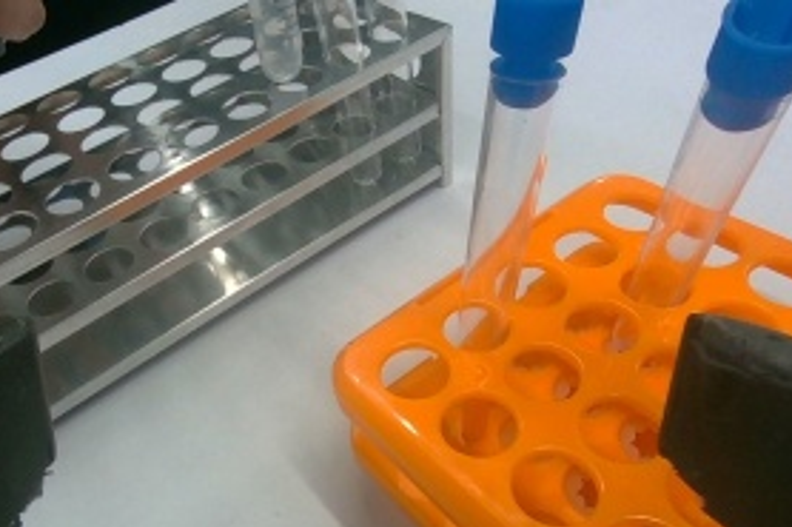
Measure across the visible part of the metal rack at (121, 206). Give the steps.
Physical span ≈ 11.4 cm
Opposite edges: (75, 84), (190, 332)
Span in pixels = sqrt((190 - 75)^2 + (332 - 84)^2) = 273 px
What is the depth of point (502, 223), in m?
0.142
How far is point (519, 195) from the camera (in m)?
0.137
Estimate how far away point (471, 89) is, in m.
0.342
